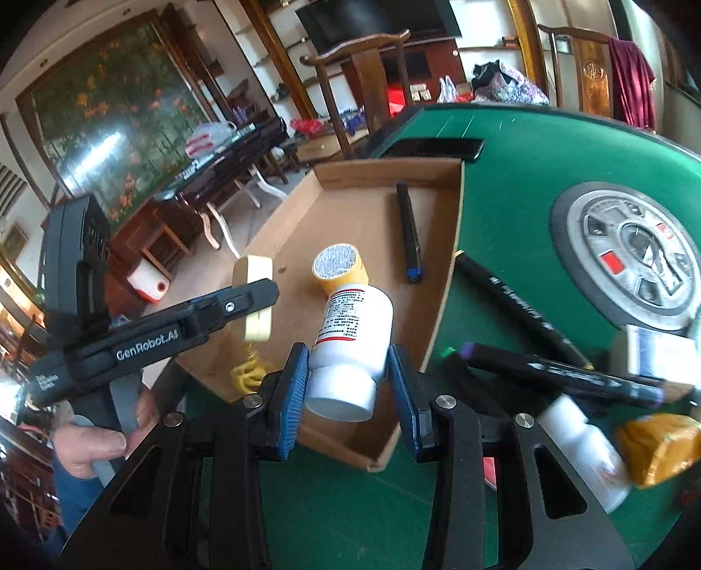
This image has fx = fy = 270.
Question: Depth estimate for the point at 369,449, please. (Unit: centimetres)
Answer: approximately 14.6cm

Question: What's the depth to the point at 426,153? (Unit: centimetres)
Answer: approximately 34.9cm

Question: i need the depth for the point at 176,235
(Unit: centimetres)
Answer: approximately 223.1cm

